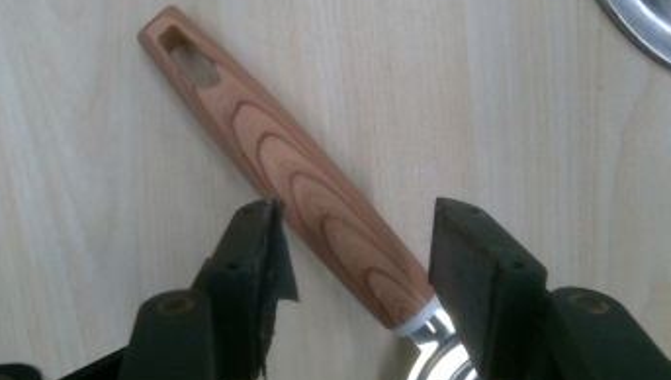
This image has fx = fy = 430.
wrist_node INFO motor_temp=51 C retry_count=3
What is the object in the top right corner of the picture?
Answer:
It is part of a shiny, curved metal object, mostly out of view.
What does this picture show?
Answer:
It shows a utensil with a brown wood-grain handle and a shiny metal end, lying on a pale wooden surface between the dark jaws of a gripper.
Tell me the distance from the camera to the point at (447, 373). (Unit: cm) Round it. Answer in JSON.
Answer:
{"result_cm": 15}
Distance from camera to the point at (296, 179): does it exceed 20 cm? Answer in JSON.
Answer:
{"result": false}
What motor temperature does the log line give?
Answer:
The motor temperature is 51 C.
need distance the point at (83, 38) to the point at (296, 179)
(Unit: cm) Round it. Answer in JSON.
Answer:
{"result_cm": 8}
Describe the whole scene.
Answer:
A pale surface with a light wood grain fills the background. A utensil with a brown wood-patterned handle lies diagonally across it, with its metal end running out of view at the bottom. Two dark gripper fingers reach in from the bottom edge, and a bit of curved metal shows in the upper right.
